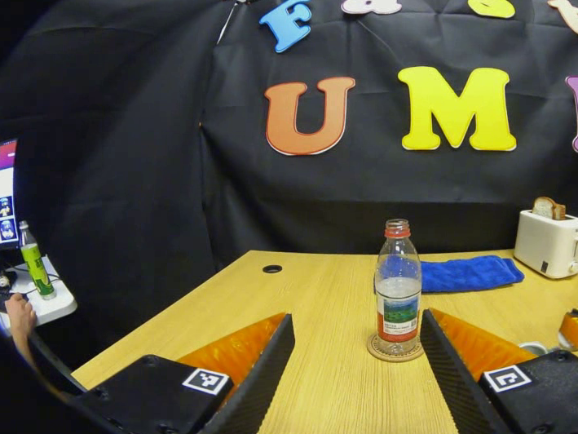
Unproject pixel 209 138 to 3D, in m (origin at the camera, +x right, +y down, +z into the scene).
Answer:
(-0.292, -0.300, 0.843)

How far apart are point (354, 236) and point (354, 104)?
43.4cm

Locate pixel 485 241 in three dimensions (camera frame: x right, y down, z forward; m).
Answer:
(0.553, 0.087, 0.578)

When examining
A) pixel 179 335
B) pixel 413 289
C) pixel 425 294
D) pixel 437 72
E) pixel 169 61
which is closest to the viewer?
pixel 413 289

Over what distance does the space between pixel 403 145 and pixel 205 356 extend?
2.231 ft

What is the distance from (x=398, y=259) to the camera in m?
0.26

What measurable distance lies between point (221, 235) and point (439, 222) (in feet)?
2.33

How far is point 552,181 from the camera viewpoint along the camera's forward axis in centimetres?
43.7

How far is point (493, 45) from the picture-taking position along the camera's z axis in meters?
0.43

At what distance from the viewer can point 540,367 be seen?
4.2 centimetres

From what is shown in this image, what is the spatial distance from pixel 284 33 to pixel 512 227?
3.543 ft

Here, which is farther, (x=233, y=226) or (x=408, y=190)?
(x=233, y=226)

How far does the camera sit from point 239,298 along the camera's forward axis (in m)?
0.51

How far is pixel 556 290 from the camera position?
11.53 inches

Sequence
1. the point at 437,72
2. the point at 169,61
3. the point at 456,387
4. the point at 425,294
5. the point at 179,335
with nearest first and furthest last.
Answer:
1. the point at 456,387
2. the point at 179,335
3. the point at 425,294
4. the point at 437,72
5. the point at 169,61

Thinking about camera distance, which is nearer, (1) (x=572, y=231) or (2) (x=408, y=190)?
(1) (x=572, y=231)

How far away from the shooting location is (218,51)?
811mm

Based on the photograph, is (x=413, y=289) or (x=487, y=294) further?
(x=487, y=294)

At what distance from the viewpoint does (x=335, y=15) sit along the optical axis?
0.64 meters

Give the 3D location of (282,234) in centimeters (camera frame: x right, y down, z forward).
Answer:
(-2.2, 6.3, 81.8)

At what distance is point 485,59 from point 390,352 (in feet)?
2.87

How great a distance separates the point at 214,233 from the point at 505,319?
0.88 metres

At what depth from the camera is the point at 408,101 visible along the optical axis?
0.59 meters
